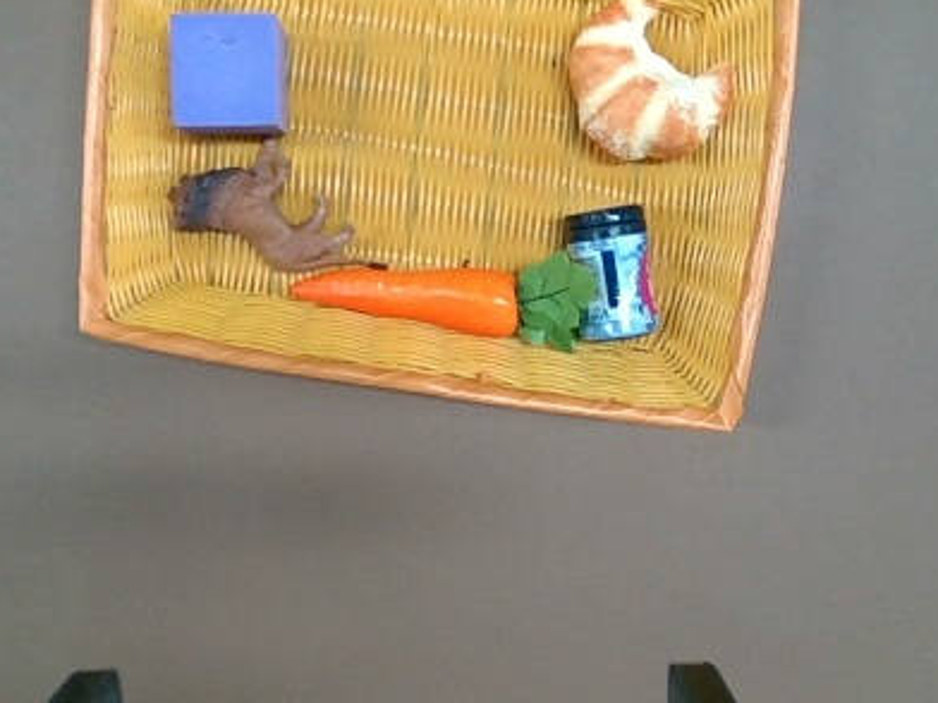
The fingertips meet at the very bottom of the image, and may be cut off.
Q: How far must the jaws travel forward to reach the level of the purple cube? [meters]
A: 0.379 m.
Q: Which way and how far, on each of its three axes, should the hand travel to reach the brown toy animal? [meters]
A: 0.128 m to the left, 0.101 m up and 0.410 m forward.
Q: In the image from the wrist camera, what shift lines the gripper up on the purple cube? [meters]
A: 0.115 m to the left and 0.180 m up.
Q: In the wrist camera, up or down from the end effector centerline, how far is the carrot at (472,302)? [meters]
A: 0.038 m up.
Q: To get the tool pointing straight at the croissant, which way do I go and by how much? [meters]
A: 0.120 m to the right and 0.150 m up.
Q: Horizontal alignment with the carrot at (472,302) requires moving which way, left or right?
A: Right.
